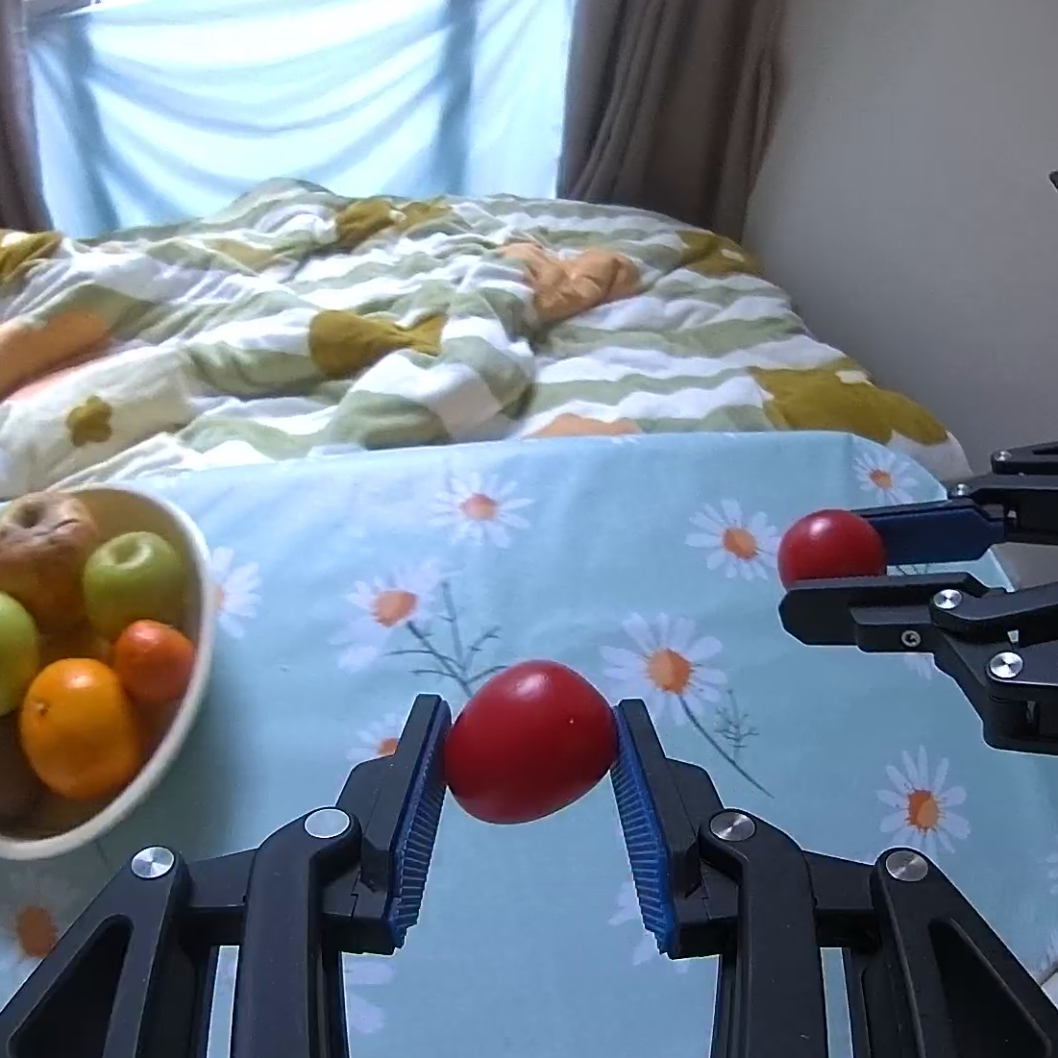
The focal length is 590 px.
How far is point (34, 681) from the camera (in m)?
0.170
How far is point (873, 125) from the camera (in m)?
0.695
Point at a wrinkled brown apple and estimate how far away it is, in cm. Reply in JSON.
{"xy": [36, 550], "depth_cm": 19.4}
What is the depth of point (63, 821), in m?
0.175
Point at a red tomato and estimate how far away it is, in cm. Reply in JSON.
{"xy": [532, 740], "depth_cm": 10.3}
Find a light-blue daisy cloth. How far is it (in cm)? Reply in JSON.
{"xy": [527, 1048], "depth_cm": 16.2}
